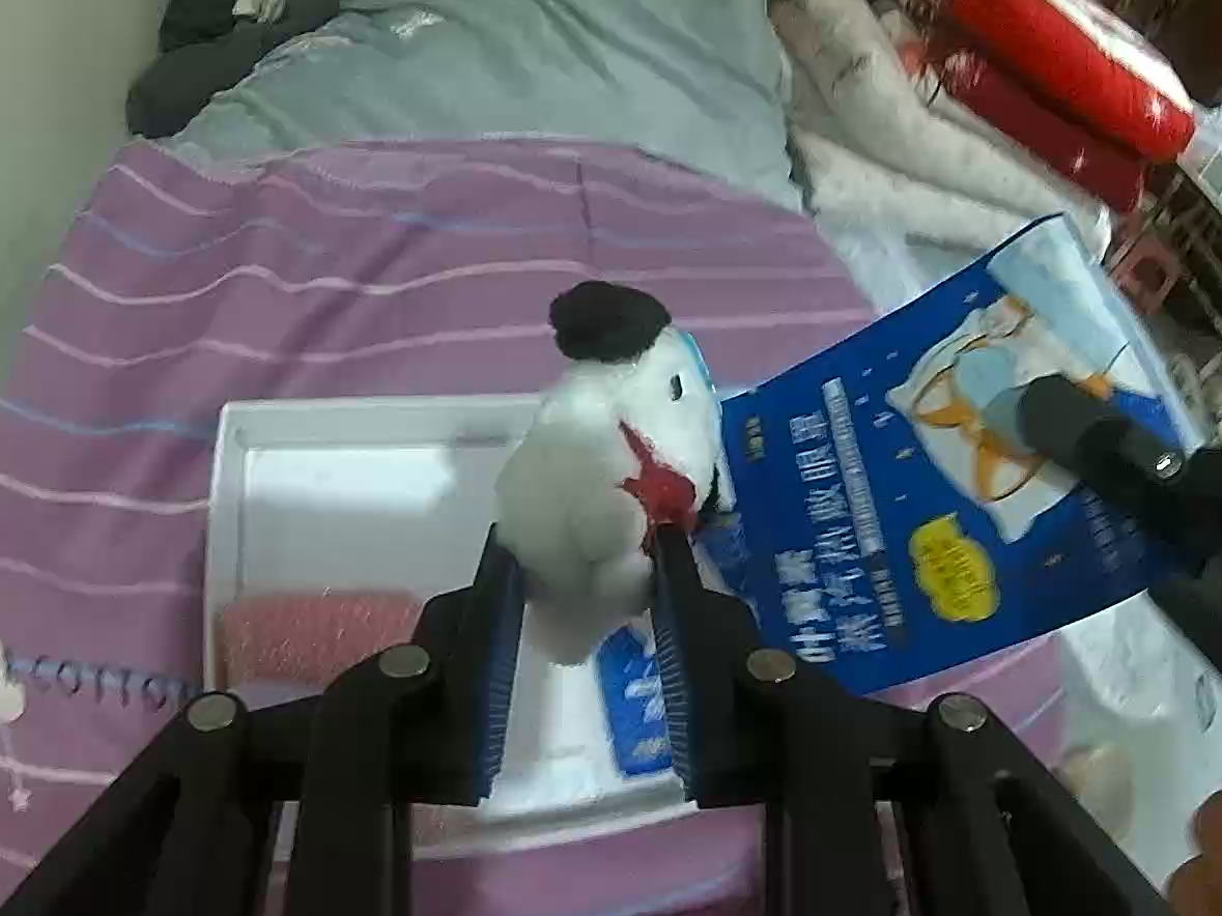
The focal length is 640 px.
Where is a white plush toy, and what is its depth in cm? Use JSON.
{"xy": [620, 451], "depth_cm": 11.9}
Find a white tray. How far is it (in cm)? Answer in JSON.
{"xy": [343, 493], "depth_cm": 28.2}
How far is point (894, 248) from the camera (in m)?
0.503
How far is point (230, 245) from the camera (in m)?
0.306
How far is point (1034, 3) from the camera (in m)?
0.431
